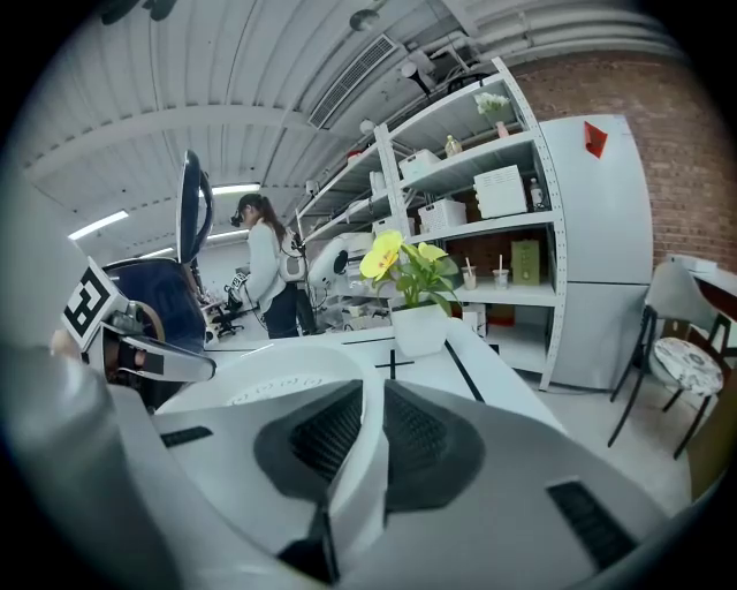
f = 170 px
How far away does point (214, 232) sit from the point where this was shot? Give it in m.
3.701 m
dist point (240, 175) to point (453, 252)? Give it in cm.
349.1 cm
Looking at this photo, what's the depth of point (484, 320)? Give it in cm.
112.7 cm
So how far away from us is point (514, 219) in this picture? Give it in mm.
691 mm
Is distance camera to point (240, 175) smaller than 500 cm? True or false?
true
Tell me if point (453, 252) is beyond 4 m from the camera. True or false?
false
